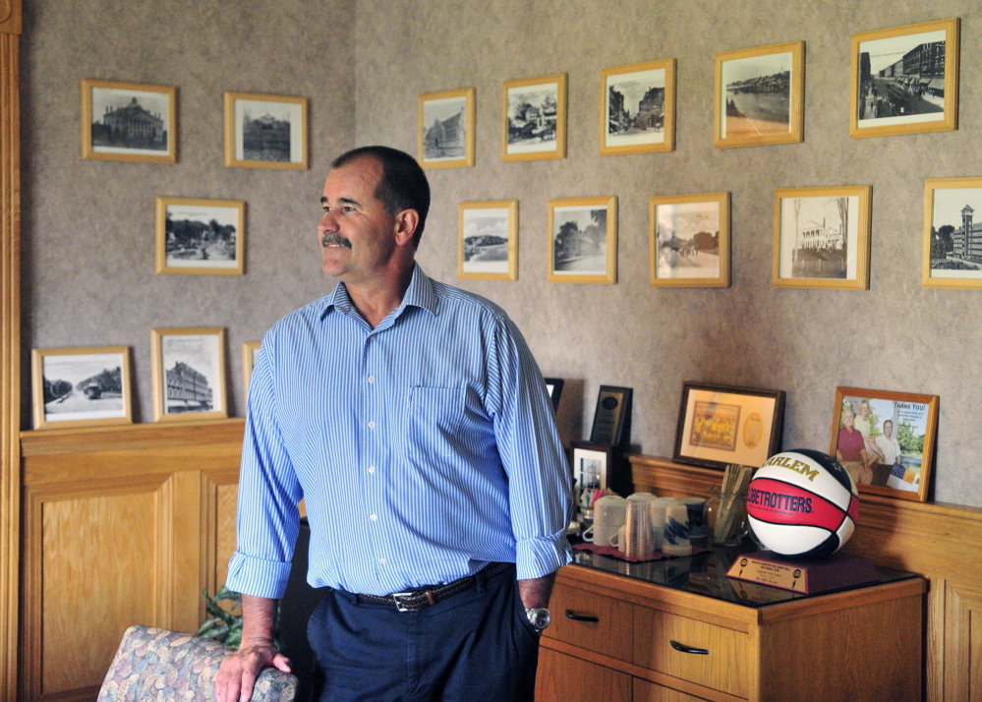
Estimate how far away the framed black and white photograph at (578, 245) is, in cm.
339.3
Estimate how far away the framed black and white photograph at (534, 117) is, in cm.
352.1
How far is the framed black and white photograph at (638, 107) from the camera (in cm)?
321.3
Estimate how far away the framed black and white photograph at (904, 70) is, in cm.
259.4
